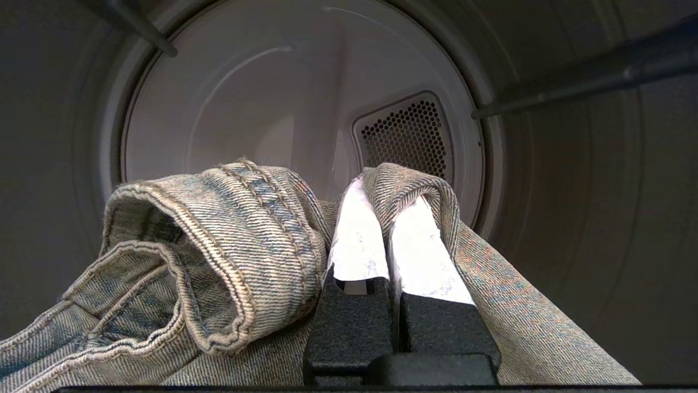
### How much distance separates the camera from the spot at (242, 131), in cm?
Roughly 60.4 cm.

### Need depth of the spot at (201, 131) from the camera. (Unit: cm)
Roughly 58.7 cm.

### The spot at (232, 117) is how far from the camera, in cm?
Roughly 59.2 cm.

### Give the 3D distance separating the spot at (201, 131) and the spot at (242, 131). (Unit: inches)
Roughly 2.6 in.

